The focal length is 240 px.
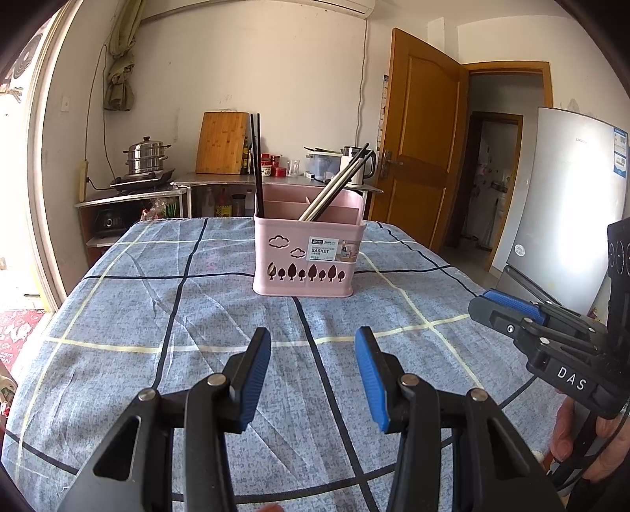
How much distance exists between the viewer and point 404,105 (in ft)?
4.00

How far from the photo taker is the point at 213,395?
6.7 centimetres

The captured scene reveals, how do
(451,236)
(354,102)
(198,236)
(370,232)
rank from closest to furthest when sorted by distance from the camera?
(198,236), (370,232), (354,102), (451,236)

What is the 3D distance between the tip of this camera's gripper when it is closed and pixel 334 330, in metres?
0.15

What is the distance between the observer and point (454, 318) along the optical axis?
316 millimetres

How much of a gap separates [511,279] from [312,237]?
3.284 ft

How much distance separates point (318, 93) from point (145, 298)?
170.8 cm

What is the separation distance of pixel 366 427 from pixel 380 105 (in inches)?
79.06

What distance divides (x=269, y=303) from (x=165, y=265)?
7.97 inches

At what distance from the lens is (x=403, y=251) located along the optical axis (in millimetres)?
540

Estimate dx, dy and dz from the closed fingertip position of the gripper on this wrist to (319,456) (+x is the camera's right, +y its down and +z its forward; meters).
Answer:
(0.007, 0.105, 0.013)

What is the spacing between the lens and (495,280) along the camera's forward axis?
2.20 metres

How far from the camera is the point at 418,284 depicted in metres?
0.40

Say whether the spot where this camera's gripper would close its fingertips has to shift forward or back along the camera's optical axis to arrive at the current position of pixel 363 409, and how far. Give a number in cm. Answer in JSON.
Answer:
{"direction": "forward", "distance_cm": 5.5}

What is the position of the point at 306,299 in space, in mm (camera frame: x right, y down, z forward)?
(-7, 39, 330)

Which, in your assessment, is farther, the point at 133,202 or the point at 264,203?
the point at 133,202

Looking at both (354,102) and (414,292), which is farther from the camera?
(354,102)

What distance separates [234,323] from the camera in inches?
10.46

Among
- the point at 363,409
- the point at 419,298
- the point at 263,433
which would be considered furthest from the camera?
the point at 419,298

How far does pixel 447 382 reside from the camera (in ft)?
0.69

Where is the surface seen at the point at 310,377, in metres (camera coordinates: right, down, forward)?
(0.000, 0.102, 0.216)

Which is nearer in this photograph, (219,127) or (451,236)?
(219,127)

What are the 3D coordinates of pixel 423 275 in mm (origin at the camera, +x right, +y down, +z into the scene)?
(216, 10, 434)

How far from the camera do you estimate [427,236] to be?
1780mm

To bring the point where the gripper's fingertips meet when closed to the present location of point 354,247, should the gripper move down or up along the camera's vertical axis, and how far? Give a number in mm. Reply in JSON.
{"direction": "up", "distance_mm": 65}

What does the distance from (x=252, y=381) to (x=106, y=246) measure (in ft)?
5.16

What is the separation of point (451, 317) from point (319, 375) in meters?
0.23
